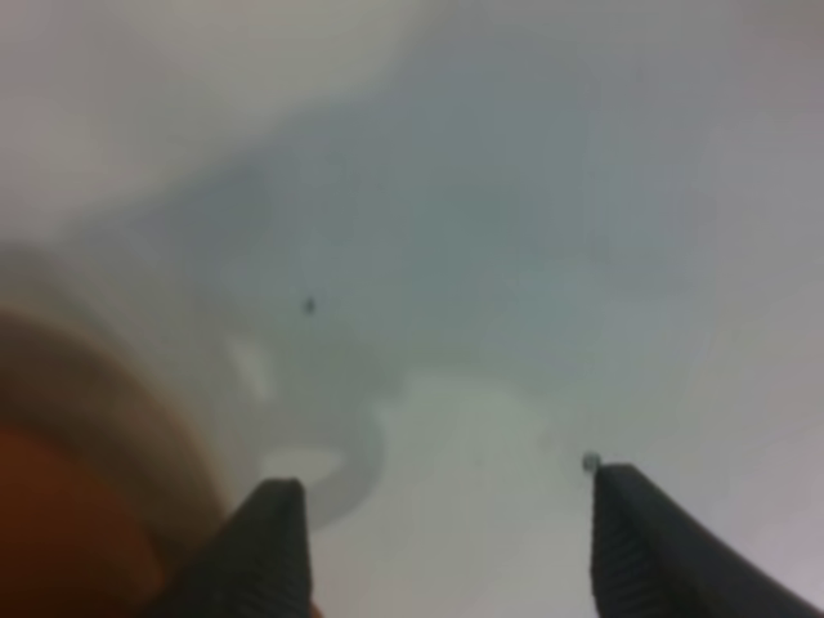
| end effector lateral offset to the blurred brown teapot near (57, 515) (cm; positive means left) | 7.1 |
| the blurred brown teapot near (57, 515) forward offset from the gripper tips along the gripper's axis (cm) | 2.9 |
